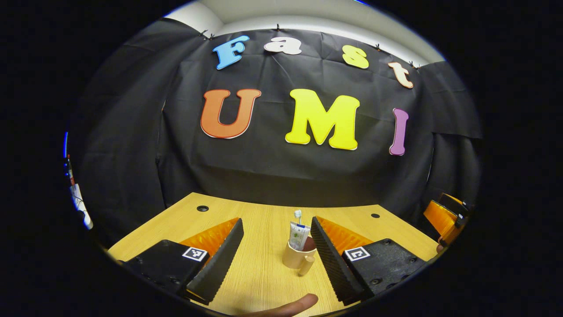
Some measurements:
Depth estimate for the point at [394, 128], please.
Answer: 53.6 centimeters
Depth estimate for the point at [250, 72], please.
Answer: 57.2 centimeters
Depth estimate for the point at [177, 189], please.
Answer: 60.2 centimeters
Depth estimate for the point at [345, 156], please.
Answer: 58.5 centimeters
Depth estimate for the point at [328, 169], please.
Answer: 59.2 centimeters
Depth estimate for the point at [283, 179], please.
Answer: 60.3 centimeters
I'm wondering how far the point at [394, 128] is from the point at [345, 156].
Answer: 35.5 centimeters
